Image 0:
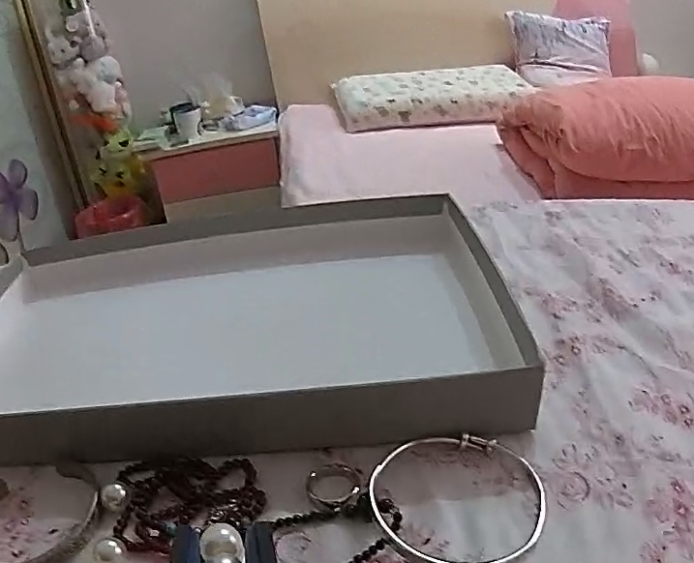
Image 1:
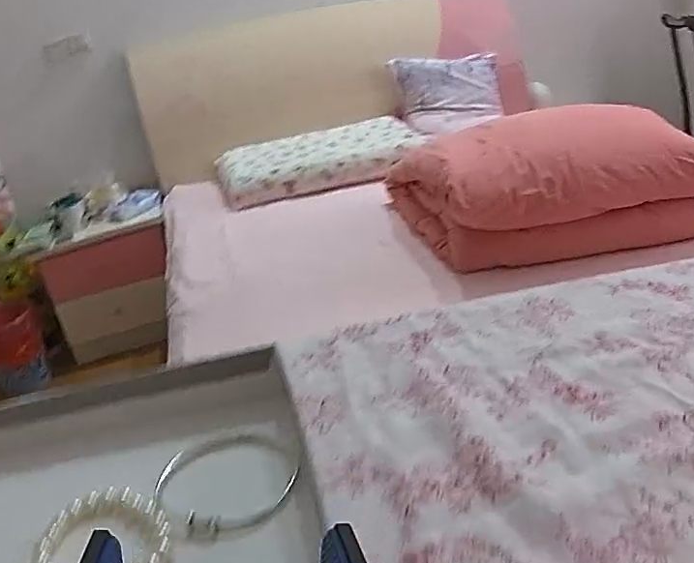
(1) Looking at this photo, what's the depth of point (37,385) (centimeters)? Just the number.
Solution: 183.4
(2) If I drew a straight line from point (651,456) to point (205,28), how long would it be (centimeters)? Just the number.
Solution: 212.6
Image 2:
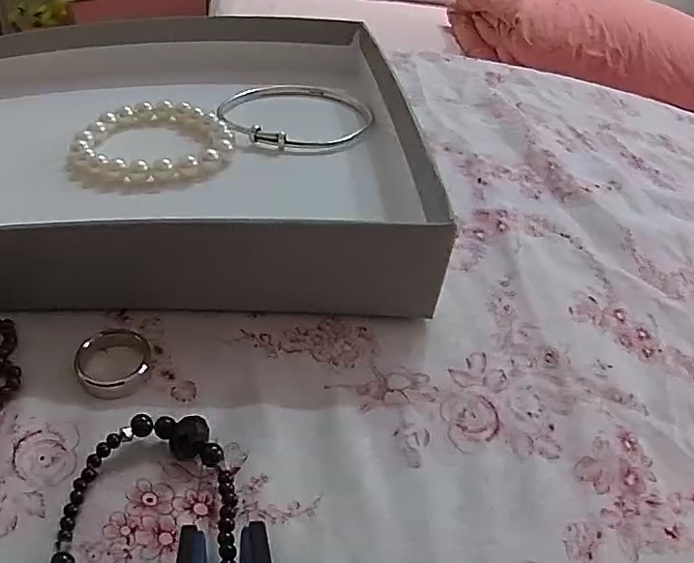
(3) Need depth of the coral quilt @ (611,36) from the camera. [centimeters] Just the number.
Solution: 103.1
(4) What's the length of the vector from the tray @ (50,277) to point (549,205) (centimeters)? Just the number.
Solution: 19.8
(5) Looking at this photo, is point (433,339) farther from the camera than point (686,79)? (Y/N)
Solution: N
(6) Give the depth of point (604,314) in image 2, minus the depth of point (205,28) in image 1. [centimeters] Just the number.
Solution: -181.7
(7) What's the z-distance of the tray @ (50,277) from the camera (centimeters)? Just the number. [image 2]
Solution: 15.5
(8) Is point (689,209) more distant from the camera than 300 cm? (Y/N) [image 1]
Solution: N
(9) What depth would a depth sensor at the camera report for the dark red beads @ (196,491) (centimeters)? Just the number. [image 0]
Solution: 22.8
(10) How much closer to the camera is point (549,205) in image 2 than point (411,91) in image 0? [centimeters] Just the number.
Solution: 163.9
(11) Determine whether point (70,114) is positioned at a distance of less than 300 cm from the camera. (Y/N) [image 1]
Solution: Y
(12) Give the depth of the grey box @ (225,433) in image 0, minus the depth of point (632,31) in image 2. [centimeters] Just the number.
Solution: -80.1
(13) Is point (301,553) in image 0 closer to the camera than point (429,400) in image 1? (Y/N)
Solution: Y
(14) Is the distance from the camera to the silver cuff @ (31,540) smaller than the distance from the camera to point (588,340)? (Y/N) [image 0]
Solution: Y
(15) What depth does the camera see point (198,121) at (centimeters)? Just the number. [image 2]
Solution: 25.7
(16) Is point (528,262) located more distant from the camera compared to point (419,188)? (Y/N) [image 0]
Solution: N
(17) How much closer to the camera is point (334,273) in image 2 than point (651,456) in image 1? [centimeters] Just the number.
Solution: 9.2
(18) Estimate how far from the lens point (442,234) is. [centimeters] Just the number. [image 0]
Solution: 40.9
